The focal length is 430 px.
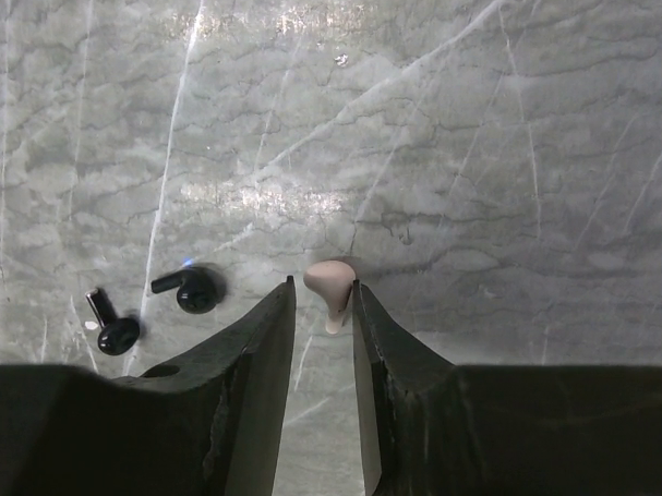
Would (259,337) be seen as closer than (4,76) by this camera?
Yes

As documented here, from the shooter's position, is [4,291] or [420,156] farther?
[4,291]

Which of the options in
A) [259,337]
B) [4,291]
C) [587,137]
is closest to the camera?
[259,337]

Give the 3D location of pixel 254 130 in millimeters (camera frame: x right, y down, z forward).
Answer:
(-26, -40, 145)

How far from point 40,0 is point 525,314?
200mm

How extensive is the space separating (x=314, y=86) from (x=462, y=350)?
10.5 cm

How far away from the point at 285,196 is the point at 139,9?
0.08m

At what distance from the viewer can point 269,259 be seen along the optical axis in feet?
0.54

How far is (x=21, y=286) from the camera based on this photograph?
0.21 m

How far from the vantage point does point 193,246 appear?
6.77 inches

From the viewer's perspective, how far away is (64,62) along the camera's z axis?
0.514 ft

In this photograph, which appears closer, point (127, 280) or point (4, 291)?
point (127, 280)

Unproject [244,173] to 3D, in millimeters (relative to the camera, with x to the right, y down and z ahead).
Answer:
(-31, -27, 153)

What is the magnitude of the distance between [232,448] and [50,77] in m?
0.16

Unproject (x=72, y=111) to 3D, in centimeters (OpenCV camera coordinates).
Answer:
(-10.0, -5.3, 16.4)

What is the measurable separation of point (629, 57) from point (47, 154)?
0.21 meters

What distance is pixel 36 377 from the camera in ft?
0.11

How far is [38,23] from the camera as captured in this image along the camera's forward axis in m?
0.15

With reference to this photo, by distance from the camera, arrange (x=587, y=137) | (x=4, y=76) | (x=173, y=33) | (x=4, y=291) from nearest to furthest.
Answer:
(x=587, y=137), (x=173, y=33), (x=4, y=76), (x=4, y=291)

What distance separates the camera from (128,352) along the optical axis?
8.19 inches

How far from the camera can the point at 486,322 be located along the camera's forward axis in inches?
5.82

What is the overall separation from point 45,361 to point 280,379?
179 mm

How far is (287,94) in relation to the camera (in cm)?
13.7
